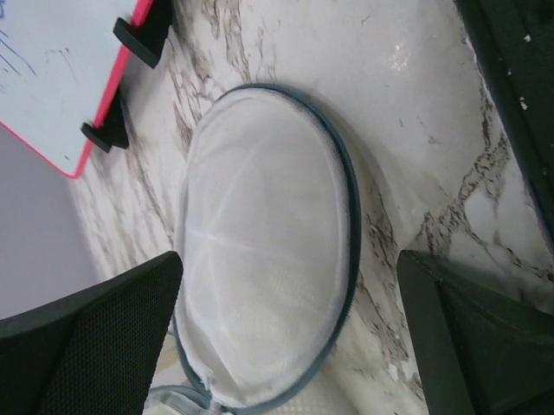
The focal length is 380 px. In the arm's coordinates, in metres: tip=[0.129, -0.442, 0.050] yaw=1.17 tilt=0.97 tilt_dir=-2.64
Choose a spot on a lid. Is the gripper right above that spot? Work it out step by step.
Lid: pixel (267, 233)
Spot straight below the gripper: (298, 255)
Offset right in the image ≈ -0.019 m
Offset up in the image ≈ 0.004 m
Image right, in the arm's axes = (cos(yaw), sin(yaw)) = (cos(1.17), sin(1.17)) = (0.390, 0.921)
Image up, in the arm's axes = (-sin(yaw), cos(yaw)) = (-0.921, 0.390)
Move = offset right × image right + offset up × image up = -0.019 × (0.390, 0.921) + 0.004 × (-0.921, 0.390) = (-0.011, -0.016) m
Goal = tip + move = (0.129, -0.442) + (-0.011, -0.016) = (0.118, -0.458) m
Length of the move = √((-0.011)² + (-0.016)²) = 0.019 m
Lined up (within 0.02 m)? 0.019 < 0.02, so yes
